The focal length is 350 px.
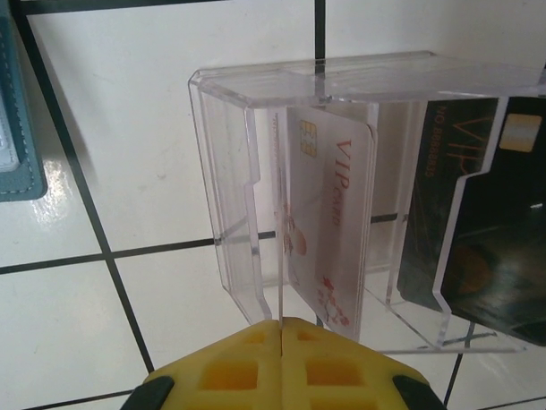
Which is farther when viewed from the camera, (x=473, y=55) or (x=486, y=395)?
(x=486, y=395)

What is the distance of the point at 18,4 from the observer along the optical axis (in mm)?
113

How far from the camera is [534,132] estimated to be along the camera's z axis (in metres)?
0.103

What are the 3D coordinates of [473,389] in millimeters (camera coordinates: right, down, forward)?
(153, 142, 268)

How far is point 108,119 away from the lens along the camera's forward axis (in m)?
0.134

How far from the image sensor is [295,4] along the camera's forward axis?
0.412 ft

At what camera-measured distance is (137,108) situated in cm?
13.4

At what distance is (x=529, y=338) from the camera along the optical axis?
132 mm

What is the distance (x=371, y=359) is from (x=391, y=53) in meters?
0.117

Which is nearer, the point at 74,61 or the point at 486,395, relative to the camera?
the point at 74,61

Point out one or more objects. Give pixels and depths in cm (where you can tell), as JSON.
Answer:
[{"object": "clear tray", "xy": [227, 167]}, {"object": "black card", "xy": [496, 239], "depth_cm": 11.9}, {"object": "pale card", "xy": [335, 212]}]

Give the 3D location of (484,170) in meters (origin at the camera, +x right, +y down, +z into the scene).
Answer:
(0.067, -0.011, 0.111)

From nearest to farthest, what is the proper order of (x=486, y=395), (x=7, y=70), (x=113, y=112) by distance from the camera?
(x=7, y=70) → (x=113, y=112) → (x=486, y=395)

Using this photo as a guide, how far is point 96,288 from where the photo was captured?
0.171 m

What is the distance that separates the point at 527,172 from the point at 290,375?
9.6 cm

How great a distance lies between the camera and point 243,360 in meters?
0.070

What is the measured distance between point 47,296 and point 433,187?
0.179 metres

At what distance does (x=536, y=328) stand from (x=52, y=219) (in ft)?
0.646
